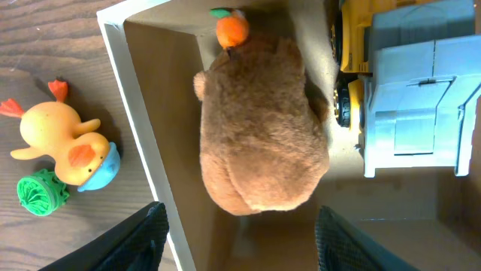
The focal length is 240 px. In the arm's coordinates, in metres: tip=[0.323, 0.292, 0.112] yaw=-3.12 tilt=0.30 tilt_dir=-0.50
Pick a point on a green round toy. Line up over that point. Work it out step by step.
Green round toy: pixel (42, 192)
Where the gripper would land: (255, 184)
Error right in the picture ≈ -0.258 m
Error up in the picture ≈ -0.078 m
Picture right, in the arm's axes = (cos(yaw), sin(yaw)) = (cos(-3.12), sin(-3.12)) = (-1.000, -0.022)
Picture up, in the arm's axes = (-sin(yaw), cos(yaw)) = (0.022, -1.000)
Move = error right × picture right + error up × picture up = -0.258 × (-1.000, -0.022) + (-0.078) × (0.022, -1.000) = (0.256, 0.084) m
Goal = tip + move = (0.323, 0.292) + (0.256, 0.084) = (0.579, 0.376) m
Length of the move = √(0.256² + 0.084²) = 0.269 m
Lined up already (within 0.02 m)? 0.269 ≥ 0.02, so no
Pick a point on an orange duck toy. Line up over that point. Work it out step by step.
Orange duck toy: pixel (58, 136)
Where the gripper would land: (255, 184)
Error right in the picture ≈ -0.189 m
Error up in the picture ≈ -0.002 m
Picture right, in the arm's axes = (cos(yaw), sin(yaw)) = (cos(-3.12), sin(-3.12)) = (-1.000, -0.022)
Picture up, in the arm's axes = (-sin(yaw), cos(yaw)) = (0.022, -1.000)
Move = error right × picture right + error up × picture up = -0.189 × (-1.000, -0.022) + (-0.002) × (0.022, -1.000) = (0.189, 0.006) m
Goal = tip + move = (0.323, 0.292) + (0.189, 0.006) = (0.512, 0.298) m
Length of the move = √(0.189² + 0.006²) = 0.189 m
Lined up already (within 0.02 m)? 0.189 ≥ 0.02, so no
